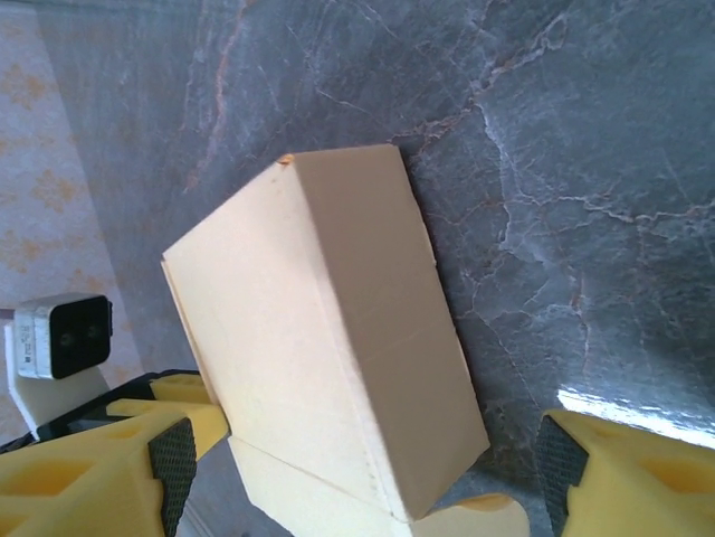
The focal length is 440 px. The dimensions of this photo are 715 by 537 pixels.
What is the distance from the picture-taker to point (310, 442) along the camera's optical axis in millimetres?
150

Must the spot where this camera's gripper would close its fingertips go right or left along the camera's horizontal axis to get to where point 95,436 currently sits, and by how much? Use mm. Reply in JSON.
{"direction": "left", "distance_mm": 47}

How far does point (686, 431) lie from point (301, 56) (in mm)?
165

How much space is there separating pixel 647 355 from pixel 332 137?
12.1cm

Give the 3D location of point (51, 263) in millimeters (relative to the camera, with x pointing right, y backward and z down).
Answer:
(-436, -608, -2)

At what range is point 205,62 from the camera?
0.23 metres

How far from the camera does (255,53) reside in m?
0.19

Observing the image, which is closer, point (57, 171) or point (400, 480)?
point (400, 480)

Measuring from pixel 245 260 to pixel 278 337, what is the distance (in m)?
0.03

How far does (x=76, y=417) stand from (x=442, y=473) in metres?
0.21

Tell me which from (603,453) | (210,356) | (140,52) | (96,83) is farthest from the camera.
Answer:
(96,83)

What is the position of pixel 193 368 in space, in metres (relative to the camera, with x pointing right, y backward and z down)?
(-0.156, -0.402, 0.096)

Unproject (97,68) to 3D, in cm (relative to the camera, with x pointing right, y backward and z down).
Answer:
(-23.7, -38.7, -17.5)

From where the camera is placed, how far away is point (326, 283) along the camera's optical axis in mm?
112

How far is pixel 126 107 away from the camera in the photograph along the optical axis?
1.147 ft

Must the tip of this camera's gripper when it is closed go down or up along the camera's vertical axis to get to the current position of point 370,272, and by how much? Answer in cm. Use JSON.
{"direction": "up", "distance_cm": 3.3}

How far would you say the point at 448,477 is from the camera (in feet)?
0.42

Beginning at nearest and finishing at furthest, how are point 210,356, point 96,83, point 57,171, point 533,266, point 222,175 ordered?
point 533,266 < point 210,356 < point 222,175 < point 96,83 < point 57,171

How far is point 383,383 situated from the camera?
0.385 ft

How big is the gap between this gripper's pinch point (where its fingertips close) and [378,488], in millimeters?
39

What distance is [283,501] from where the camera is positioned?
190mm

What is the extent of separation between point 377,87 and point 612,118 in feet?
0.24

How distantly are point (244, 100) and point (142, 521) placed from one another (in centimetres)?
18.0

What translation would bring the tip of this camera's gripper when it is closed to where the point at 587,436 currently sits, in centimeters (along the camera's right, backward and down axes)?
(3.9, 1.8, -0.5)

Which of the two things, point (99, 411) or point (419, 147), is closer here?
point (419, 147)

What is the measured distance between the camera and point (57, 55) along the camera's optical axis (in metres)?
0.51

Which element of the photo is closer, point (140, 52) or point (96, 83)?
point (140, 52)
